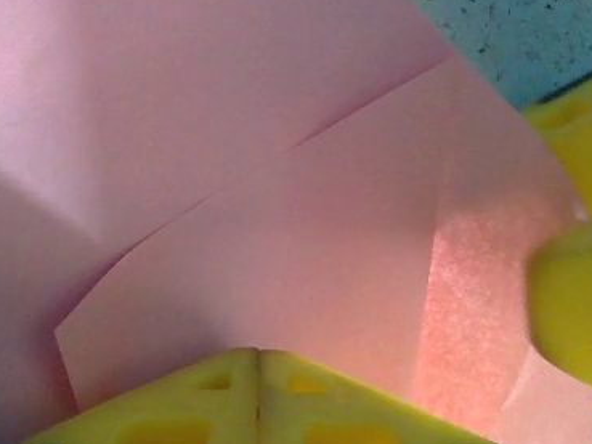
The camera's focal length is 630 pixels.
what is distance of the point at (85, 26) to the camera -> 84 millimeters
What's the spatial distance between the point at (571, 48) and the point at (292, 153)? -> 100 millimeters
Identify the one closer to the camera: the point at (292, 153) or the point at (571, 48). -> the point at (292, 153)
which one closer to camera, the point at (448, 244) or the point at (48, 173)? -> the point at (48, 173)
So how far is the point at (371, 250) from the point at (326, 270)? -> 11 millimeters
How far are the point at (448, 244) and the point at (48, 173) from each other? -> 77 millimeters
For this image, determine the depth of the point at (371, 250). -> 114 millimeters
